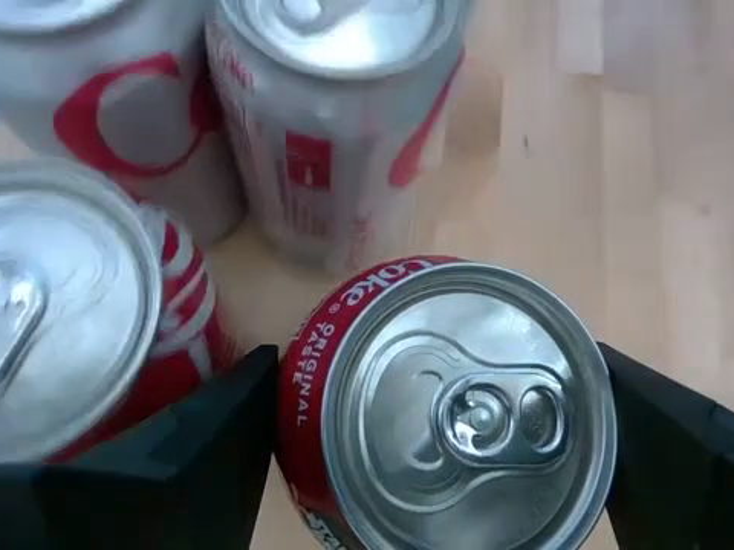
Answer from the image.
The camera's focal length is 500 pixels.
the depth at the red cola can at pixel <444, 413>? I need it in m.
Answer: 0.080 m
So how much further back is point <679, 268> than point <127, 100>, then? I need it in m.
Answer: 0.283 m
Camera-to-point <546, 463> range? I need it in m.
Answer: 0.080 m
If I'm looking through this camera, how far away is point <196, 501>? I need it in m.
Answer: 0.064 m
What depth does the camera see point <237, 112> at? I need it in m.
Answer: 0.120 m
I want to know how far point <494, 236> is from the camera. I need it in m.
Answer: 0.393 m
What's the distance to point <358, 165> from the camera position? I need it in m.
Answer: 0.123 m
